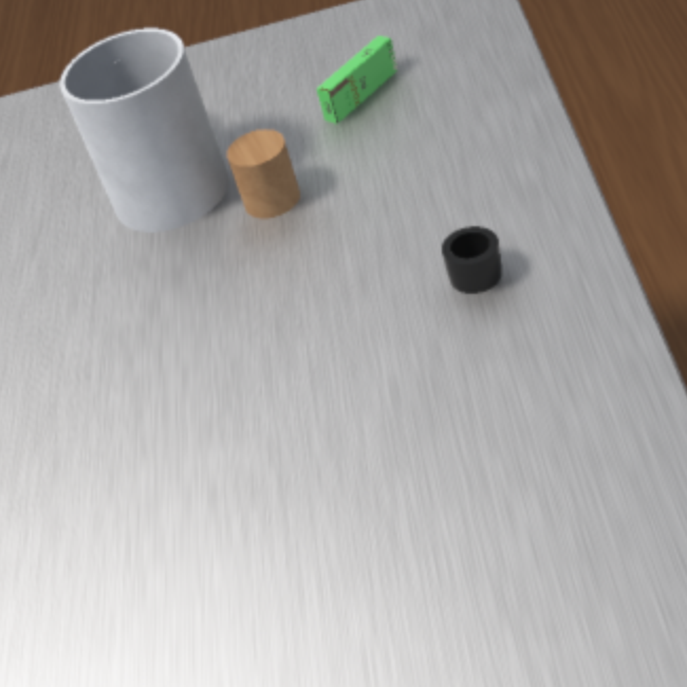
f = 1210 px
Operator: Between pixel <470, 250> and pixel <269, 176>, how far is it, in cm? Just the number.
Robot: 14.1
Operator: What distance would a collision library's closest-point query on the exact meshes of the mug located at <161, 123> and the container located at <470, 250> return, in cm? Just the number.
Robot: 18.1
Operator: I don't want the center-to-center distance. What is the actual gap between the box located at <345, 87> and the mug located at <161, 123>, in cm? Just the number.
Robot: 7.7
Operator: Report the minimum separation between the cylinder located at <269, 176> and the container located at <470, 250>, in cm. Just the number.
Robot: 12.8
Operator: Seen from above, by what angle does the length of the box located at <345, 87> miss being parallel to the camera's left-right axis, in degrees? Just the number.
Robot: 50
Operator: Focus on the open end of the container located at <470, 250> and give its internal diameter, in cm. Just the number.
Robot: 2.2
